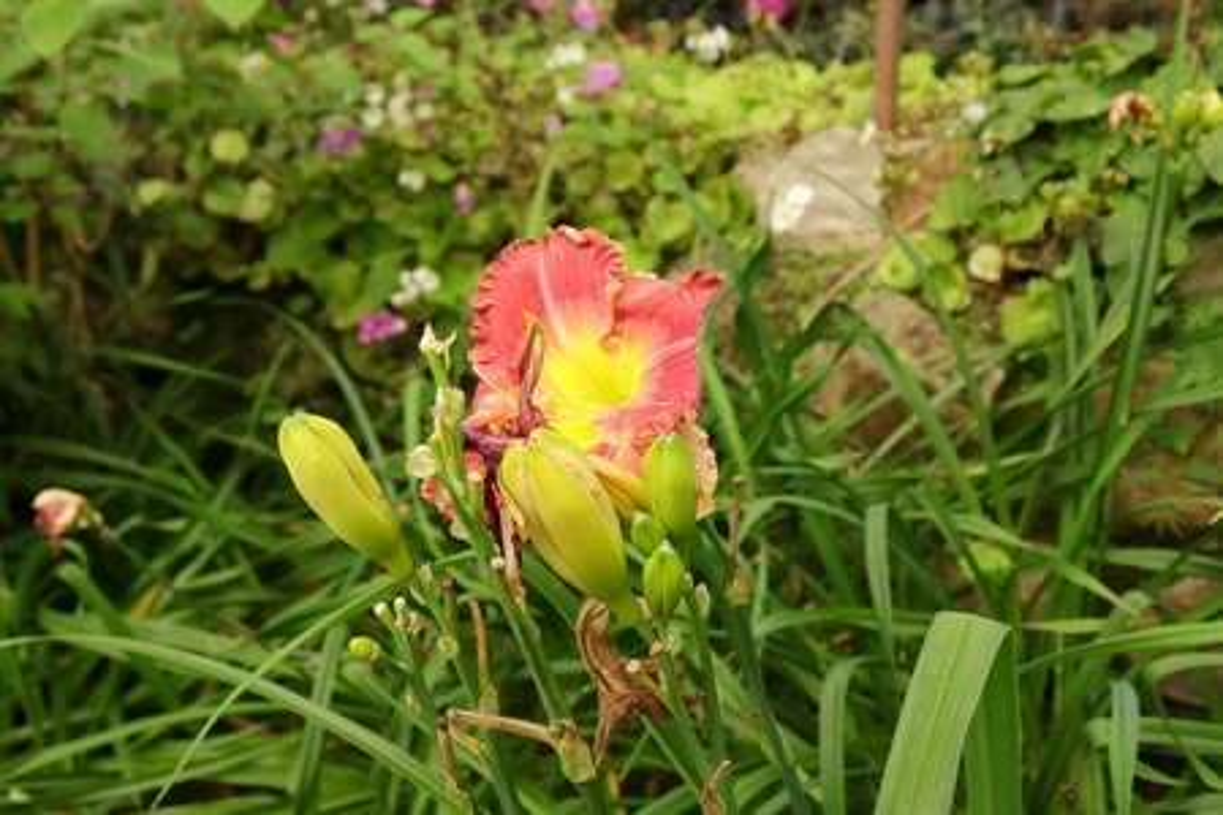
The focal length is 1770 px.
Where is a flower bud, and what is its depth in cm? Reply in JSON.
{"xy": [569, 517], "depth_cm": 62.6}
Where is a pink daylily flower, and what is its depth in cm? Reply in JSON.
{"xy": [588, 354], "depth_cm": 72.2}
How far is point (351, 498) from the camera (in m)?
0.663
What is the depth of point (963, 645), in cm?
67.1
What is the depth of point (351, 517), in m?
0.664
